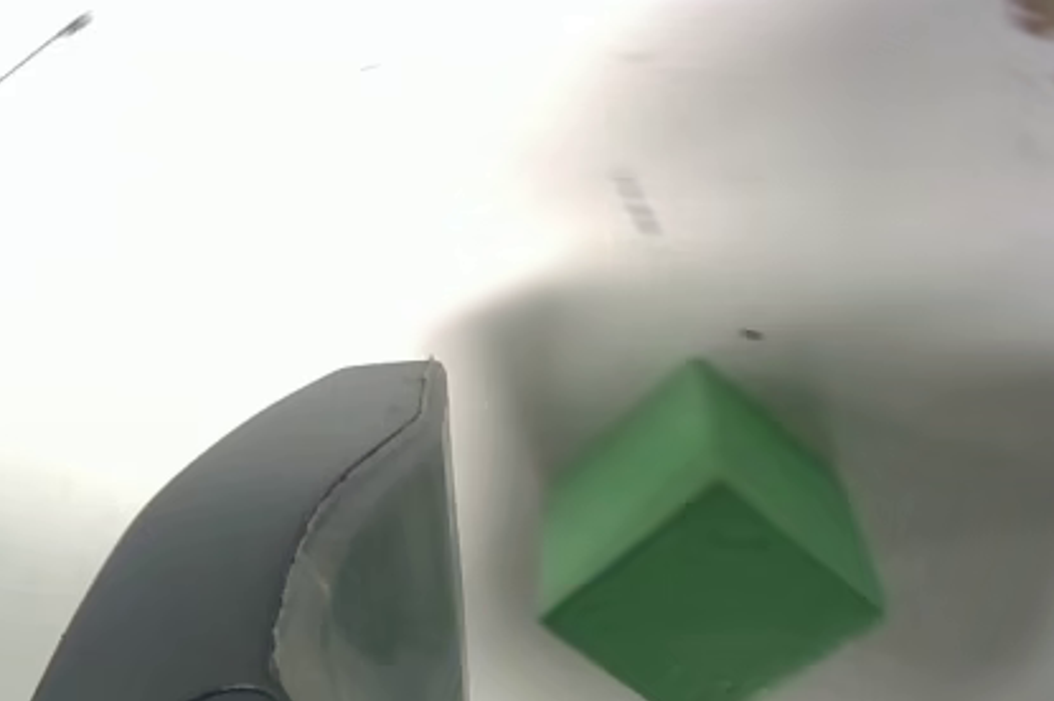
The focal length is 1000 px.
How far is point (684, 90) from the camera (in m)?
0.154
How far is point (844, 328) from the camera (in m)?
0.172
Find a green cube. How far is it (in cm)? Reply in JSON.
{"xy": [704, 570], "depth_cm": 15.5}
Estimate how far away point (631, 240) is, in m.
0.168
